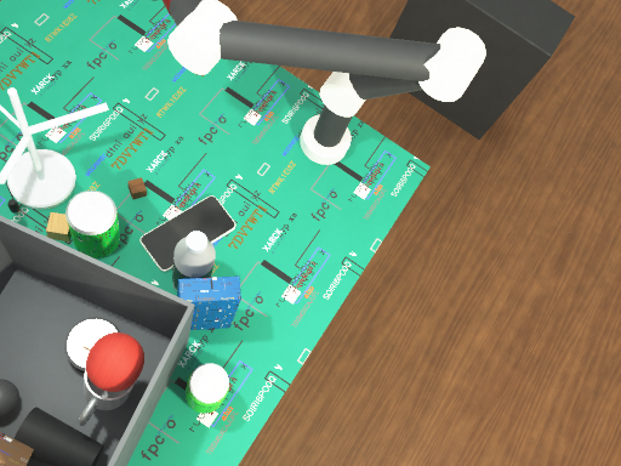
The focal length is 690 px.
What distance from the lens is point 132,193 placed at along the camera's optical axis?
1.156 meters

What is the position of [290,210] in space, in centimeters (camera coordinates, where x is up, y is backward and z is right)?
(4.0, -123.1, -3.6)

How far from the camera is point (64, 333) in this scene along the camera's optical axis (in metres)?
1.069

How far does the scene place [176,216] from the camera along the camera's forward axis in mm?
1173

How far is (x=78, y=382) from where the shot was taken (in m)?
1.046

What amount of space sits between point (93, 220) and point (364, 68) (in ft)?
1.496

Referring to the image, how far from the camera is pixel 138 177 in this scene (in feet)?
3.920

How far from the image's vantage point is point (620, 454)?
2.116 metres

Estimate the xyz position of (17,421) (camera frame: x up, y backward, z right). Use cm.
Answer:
(-27.7, -100.8, -43.1)

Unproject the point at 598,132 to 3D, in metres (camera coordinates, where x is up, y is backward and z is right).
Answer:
(0.371, -2.574, 1.067)

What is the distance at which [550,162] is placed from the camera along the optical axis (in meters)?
2.478

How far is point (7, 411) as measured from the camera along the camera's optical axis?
0.975 meters

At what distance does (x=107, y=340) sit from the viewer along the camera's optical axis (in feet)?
2.899
